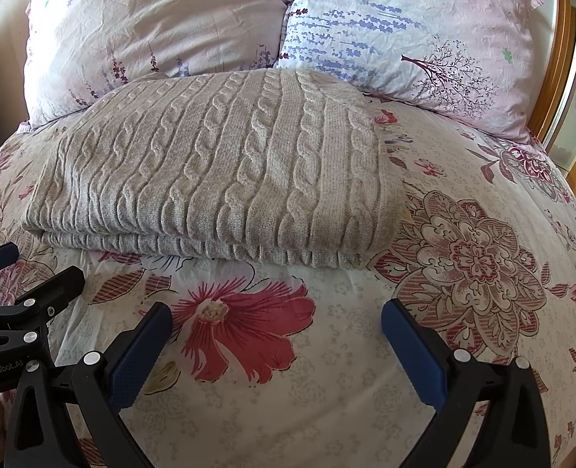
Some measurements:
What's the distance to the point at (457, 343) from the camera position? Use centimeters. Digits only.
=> 10
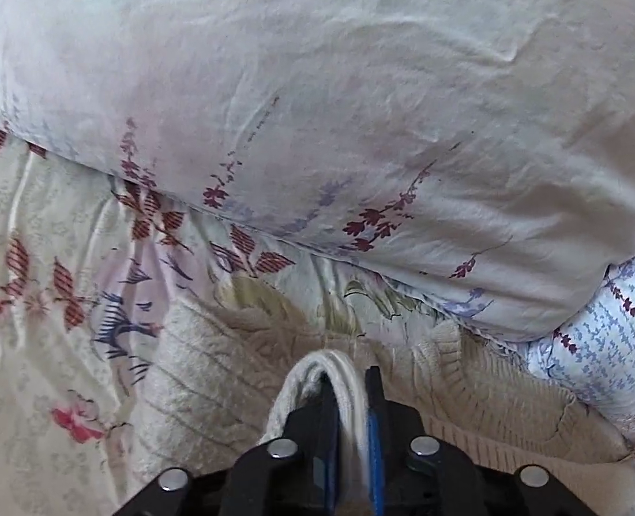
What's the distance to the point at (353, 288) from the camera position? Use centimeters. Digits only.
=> 19
